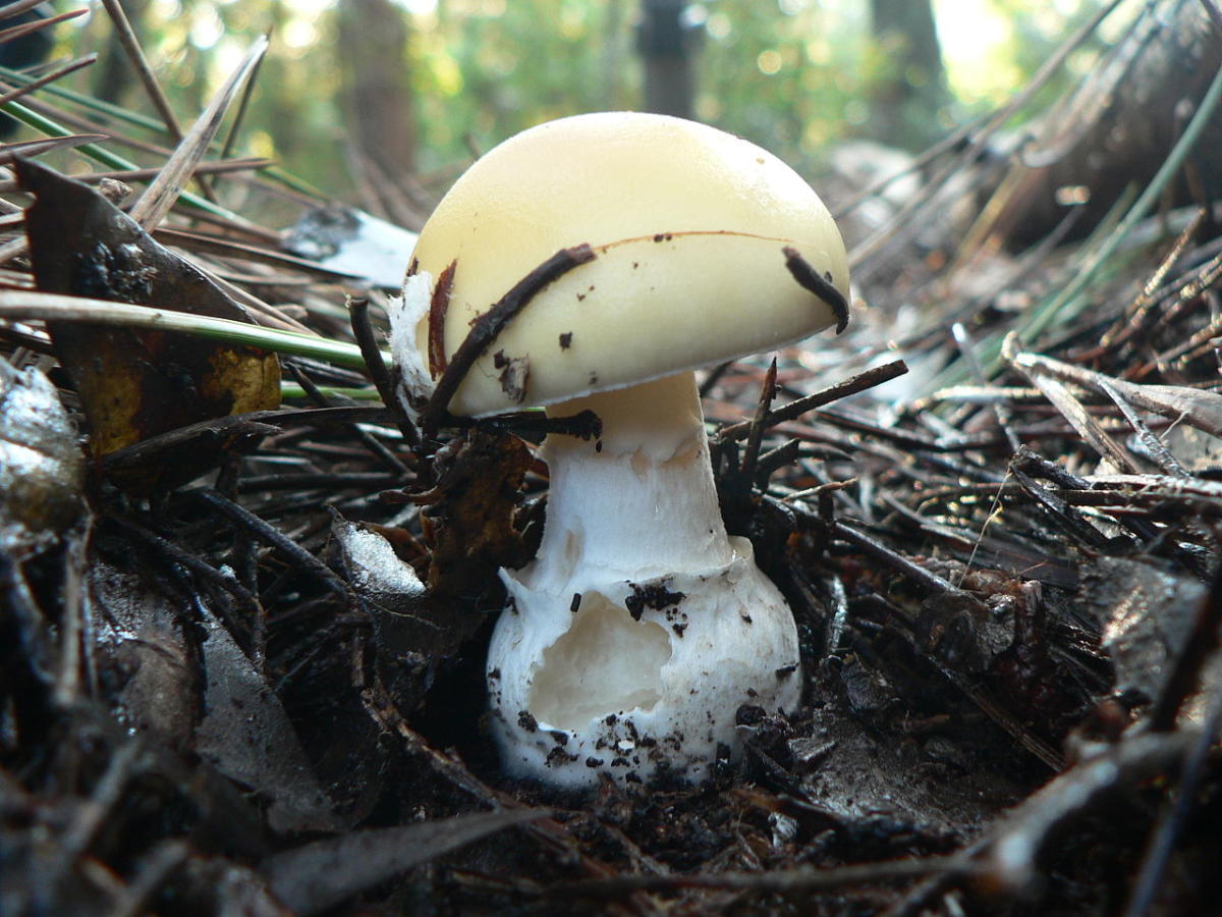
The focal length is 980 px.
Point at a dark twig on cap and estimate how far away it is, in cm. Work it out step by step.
Pixel: (496, 326)
Endpoints: (423, 424), (581, 244)
Apparent span = sqrt((581 - 423)^2 + (424 - 244)^2) = 240 px
True span: about 2.9 cm
Distance = focal length * true span / apparent span = 980 * 2.9 / 240 = 11.8 cm
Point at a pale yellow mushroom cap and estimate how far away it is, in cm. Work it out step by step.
Pixel: (646, 262)
Endpoints: (418, 269), (836, 228)
Apparent span = sqrt((836 - 418)^2 + (269 - 228)^2) = 420 px
True span: about 5.1 cm
Distance = focal length * true span / apparent span = 980 * 5.1 / 420 = 11.9 cm
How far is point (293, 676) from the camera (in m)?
0.14
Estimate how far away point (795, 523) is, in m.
0.16
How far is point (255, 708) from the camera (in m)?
0.13
